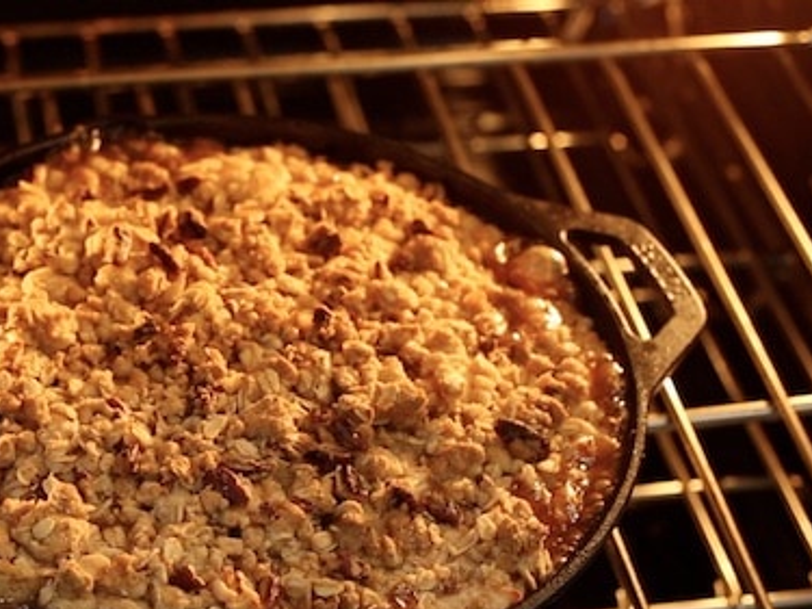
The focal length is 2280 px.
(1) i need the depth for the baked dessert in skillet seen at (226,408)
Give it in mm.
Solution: About 727 millimeters.
